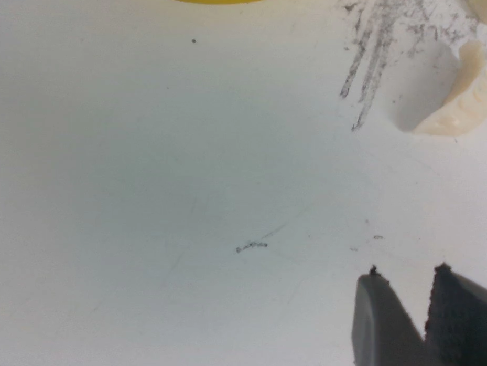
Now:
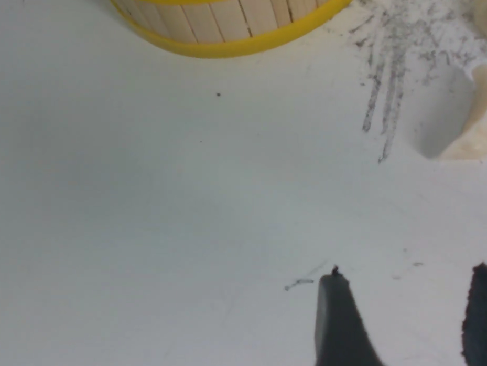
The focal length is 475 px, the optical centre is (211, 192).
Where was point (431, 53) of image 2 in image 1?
[420, 26]
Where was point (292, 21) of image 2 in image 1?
out of view
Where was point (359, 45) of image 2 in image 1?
[348, 9]
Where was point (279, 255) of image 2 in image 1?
[236, 214]
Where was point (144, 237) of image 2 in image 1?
[93, 181]
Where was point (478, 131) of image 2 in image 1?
[457, 108]
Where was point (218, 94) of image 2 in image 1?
[195, 41]
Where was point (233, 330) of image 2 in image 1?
[175, 286]
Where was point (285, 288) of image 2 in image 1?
[236, 250]
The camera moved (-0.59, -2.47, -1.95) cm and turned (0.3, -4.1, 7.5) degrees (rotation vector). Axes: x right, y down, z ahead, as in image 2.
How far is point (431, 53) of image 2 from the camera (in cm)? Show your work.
Same point in image 1: (420, 26)
Lens distortion: small
With the camera's turn undone = (420, 26) rotated by (-0.3, 4.1, -7.5) degrees = (437, -6)
Shift in y = -6 − 53 = -59 px
Pixels from centre = -6 − 192 = -198 px
Depth = (focal length × move down − pixels from centre × move ahead) / shift = (475 × (-2.47) − (-198) × (-1.95)) / (-59) = (-1173.25 − 386.1) / (-59) = -1559.35 / (-59) = 26.4 cm
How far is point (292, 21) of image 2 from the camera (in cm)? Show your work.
Same point in image 1: out of view, so can't triangulate
Depth by eye ≈ 29.0 cm
